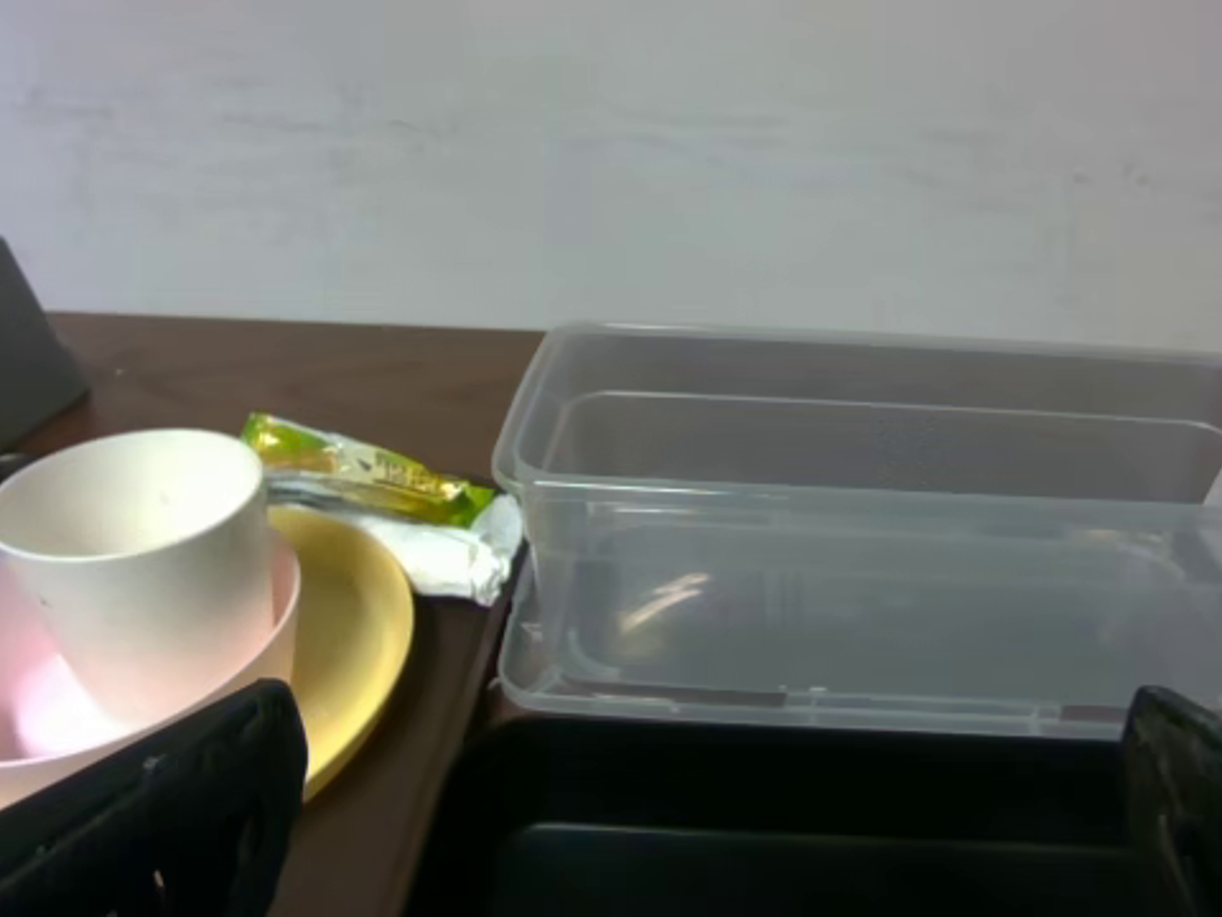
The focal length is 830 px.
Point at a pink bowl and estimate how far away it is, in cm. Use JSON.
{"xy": [3, 727], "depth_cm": 27.4}
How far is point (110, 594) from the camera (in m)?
0.23
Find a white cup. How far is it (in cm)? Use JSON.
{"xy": [161, 571], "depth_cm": 23.8}
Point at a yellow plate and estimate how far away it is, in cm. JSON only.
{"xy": [355, 640], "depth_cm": 31.2}
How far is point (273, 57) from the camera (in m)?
0.52
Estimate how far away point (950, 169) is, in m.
0.55
